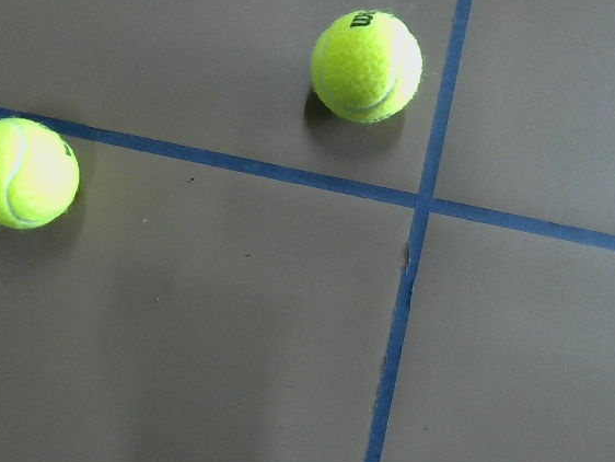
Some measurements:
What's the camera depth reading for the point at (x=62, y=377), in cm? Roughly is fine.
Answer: Its depth is about 34 cm.
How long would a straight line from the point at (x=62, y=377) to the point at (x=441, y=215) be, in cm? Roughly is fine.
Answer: Roughly 28 cm in a straight line.
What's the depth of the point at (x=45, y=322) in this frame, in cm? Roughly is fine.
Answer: That's 34 cm.
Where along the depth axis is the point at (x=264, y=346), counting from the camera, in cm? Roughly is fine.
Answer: It's about 34 cm away.
